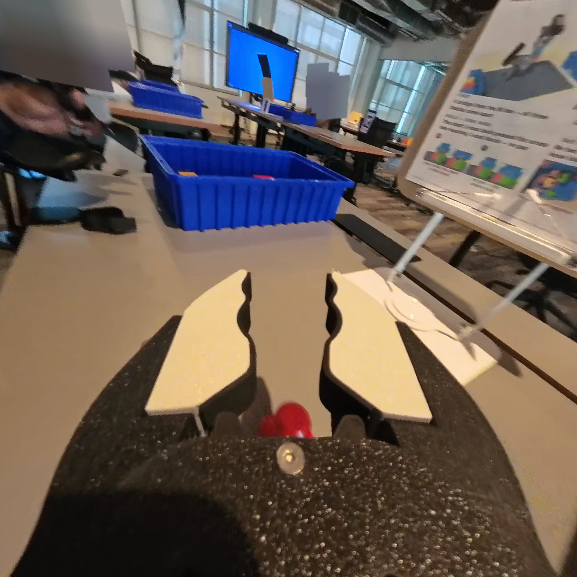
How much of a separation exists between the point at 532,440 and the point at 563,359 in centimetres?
21.2

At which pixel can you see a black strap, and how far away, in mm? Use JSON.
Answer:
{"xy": [107, 220], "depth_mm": 380}

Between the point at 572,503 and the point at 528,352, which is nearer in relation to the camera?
the point at 572,503

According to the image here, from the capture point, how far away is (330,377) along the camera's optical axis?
7.2 cm

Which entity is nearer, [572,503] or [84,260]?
[572,503]

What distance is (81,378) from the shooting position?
214 millimetres

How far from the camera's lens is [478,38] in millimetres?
301

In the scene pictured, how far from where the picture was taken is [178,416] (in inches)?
2.39

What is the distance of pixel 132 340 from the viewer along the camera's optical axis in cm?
25.4

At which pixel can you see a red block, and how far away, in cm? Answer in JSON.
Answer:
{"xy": [287, 421], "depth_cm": 16.4}

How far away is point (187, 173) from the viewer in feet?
1.926

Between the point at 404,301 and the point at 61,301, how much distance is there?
0.460 meters

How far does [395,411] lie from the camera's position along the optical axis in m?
0.064

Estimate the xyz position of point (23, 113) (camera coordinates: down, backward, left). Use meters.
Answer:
(-0.254, -0.351, 0.384)

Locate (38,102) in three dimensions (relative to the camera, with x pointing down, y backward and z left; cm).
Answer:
(-26.9, -35.0, 36.1)

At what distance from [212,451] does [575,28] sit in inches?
18.35

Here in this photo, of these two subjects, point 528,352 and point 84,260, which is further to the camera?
point 528,352

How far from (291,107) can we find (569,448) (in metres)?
4.471

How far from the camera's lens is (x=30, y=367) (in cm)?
21.3
